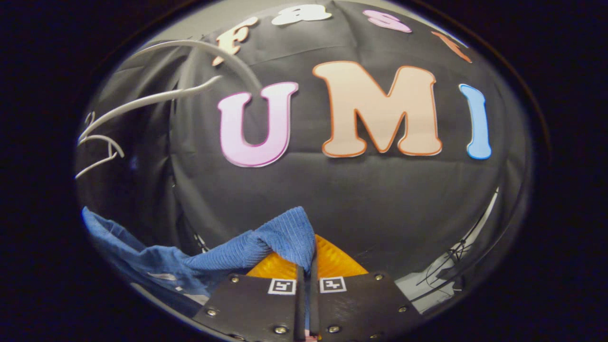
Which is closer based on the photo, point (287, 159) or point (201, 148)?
point (287, 159)

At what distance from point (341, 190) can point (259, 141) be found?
11.20 inches

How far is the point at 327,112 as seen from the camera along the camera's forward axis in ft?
1.167

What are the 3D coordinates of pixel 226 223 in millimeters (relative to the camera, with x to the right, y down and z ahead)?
(-323, 225, 534)

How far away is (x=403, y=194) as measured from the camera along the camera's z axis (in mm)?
359

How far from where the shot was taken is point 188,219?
61.6 cm

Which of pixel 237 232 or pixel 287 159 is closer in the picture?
pixel 287 159

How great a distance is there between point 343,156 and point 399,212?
9.90 inches

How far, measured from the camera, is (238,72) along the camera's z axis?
0.382 meters

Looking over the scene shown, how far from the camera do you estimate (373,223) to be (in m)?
0.403

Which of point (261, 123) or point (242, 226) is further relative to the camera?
point (242, 226)

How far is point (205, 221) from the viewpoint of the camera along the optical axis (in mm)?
571

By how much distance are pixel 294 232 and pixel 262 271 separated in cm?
4.0

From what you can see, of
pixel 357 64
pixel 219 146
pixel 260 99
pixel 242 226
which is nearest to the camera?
pixel 357 64

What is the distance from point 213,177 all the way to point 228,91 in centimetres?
36.4

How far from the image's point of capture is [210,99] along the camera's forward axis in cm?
43.3

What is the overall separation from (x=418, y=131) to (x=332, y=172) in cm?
27.4

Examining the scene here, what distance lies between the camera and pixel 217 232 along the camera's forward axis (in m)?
0.571

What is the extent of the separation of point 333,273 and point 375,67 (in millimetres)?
468

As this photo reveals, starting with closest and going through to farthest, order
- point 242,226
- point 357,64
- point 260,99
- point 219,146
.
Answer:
1. point 357,64
2. point 260,99
3. point 219,146
4. point 242,226

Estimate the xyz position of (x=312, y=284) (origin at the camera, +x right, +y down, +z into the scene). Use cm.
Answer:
(0.4, 6.9, 6.4)

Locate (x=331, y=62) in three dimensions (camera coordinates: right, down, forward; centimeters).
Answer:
(6.8, -33.3, 28.6)

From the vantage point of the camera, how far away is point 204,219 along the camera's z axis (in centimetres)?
56.9
